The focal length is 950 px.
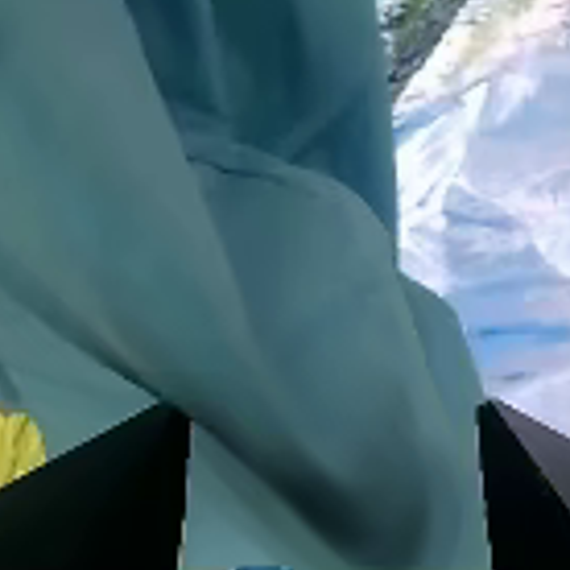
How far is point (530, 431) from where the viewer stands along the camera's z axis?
0.545 feet

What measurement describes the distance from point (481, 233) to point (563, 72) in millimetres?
76

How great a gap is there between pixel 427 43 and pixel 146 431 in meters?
0.280

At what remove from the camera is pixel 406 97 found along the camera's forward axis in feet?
1.295

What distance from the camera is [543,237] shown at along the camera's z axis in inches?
16.36

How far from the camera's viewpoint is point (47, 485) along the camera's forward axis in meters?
0.130

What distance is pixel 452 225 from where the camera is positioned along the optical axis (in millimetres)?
408

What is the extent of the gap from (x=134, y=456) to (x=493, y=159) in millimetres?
294

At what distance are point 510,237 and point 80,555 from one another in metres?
0.321

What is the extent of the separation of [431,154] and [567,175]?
6.2 cm

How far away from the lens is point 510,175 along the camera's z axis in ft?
1.338

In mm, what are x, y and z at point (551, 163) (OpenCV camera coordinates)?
(114, -52, 409)

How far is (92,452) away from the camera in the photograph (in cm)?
14.3

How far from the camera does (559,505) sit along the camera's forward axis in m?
0.139

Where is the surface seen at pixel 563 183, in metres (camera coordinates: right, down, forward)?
(0.121, -0.044, 0.412)

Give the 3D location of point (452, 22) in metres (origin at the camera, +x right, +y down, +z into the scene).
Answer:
(0.069, -0.108, 0.392)

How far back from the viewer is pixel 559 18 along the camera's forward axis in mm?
398

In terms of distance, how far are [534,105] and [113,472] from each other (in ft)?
1.030
